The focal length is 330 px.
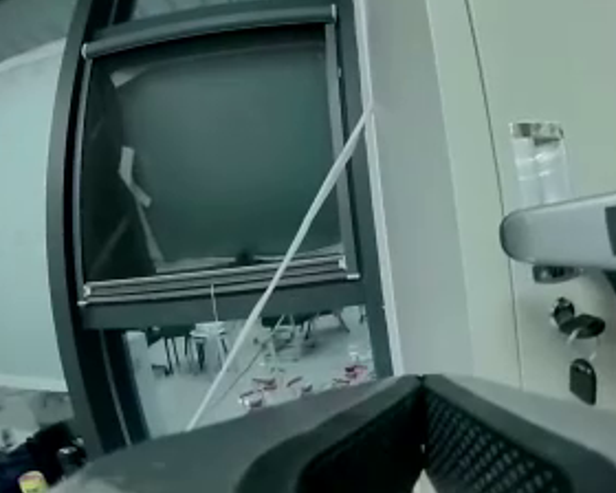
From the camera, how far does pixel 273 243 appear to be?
1070 mm

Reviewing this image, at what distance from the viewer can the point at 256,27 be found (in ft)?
3.023

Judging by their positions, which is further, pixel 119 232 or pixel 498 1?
pixel 119 232

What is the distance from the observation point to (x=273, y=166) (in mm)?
1033

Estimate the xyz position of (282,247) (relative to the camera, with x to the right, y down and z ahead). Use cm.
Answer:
(-7.9, 0.4, 106.7)

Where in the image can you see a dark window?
(225, 161)

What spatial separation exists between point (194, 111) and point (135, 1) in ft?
2.056

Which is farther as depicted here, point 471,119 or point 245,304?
point 245,304

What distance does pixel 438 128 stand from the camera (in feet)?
0.628

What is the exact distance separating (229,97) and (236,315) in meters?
0.661

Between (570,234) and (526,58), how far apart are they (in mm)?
150

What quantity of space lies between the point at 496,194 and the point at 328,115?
88.2 centimetres

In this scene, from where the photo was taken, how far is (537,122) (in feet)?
0.560

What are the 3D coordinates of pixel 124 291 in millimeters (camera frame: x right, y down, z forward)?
(-539, 136, 981)

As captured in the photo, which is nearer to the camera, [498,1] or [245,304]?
[498,1]

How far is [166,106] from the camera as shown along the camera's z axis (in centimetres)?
107.5

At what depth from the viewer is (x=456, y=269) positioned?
19.3cm

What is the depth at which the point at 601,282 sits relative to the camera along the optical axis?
0.543 feet
